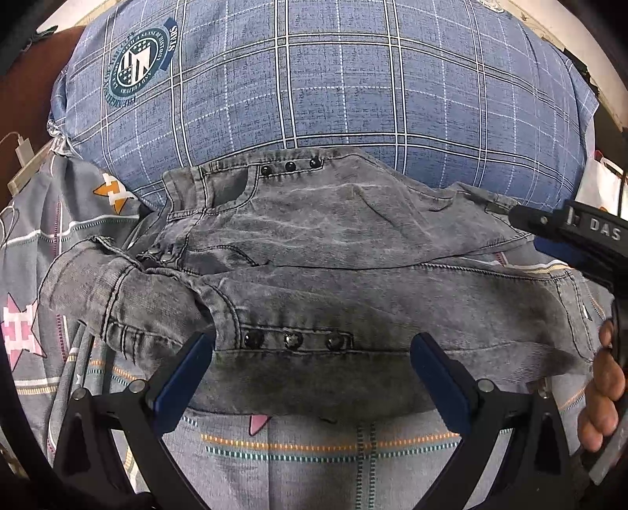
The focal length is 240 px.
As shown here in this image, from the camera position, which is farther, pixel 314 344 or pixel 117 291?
pixel 314 344

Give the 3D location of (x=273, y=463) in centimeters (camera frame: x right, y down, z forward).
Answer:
(-2.8, 14.6, 12.9)

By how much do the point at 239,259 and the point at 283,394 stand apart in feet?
0.420

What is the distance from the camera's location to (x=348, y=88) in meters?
0.254

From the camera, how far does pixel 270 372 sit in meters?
0.157

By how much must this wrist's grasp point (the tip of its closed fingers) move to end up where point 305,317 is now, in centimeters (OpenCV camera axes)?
(-0.4, 0.4, 3.9)

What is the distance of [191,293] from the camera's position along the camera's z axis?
139mm

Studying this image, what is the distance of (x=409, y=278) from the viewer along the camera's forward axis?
8.71 inches

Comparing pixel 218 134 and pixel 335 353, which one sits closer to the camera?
pixel 335 353

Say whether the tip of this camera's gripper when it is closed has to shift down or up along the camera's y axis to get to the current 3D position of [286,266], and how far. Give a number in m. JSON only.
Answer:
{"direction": "up", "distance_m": 0.032}

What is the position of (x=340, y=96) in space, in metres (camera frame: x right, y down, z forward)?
(0.038, -0.221, 0.261)

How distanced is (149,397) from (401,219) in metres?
0.259

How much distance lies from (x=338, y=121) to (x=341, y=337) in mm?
268

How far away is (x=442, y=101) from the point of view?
25.5 centimetres

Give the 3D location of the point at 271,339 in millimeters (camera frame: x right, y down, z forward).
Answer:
(-27, 52, 157)

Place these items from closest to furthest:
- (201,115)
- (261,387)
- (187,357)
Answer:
(187,357) < (261,387) < (201,115)

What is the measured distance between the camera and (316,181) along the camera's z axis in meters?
0.289

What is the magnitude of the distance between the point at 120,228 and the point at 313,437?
0.378 meters

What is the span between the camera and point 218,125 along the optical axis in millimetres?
273

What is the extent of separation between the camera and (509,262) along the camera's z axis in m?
0.250

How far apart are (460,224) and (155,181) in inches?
17.56

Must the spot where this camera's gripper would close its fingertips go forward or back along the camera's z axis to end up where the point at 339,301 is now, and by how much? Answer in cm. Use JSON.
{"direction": "forward", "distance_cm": 5.5}

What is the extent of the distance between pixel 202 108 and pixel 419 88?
30.5cm

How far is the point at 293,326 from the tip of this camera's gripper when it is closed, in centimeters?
3.8

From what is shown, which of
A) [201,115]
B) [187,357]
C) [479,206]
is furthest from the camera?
[479,206]

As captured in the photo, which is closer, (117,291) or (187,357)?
(187,357)

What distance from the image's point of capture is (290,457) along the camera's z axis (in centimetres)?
13.4
